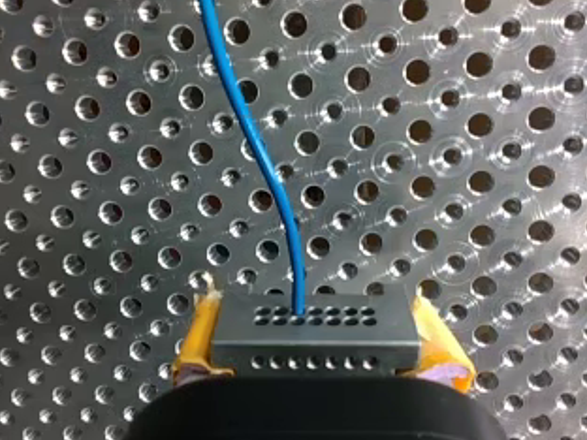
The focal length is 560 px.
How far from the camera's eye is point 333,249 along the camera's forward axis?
0.708 feet

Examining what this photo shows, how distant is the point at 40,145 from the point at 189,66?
0.067 m

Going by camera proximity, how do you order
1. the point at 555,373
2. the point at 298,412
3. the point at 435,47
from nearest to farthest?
the point at 298,412 → the point at 435,47 → the point at 555,373

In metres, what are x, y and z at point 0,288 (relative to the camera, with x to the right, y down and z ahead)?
(-0.122, 0.029, 0.240)

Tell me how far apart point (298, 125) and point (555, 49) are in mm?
89

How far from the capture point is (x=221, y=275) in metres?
0.225

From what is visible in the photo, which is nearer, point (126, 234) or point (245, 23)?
point (245, 23)

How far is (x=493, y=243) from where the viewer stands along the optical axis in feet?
0.679

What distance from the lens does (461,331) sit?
21.8 centimetres

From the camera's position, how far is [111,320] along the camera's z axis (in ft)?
0.778

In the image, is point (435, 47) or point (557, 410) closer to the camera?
point (435, 47)

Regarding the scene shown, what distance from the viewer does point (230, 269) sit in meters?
0.224

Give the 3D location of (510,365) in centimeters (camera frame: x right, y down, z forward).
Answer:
(8.5, 5.7, 21.9)

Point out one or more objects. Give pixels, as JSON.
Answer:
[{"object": "blue cable", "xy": [273, 181]}, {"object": "grey connector", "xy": [315, 331]}]

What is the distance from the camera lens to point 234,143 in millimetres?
210

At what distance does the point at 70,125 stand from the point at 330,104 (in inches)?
3.86

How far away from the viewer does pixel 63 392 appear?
0.253 metres

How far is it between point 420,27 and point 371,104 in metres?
0.029
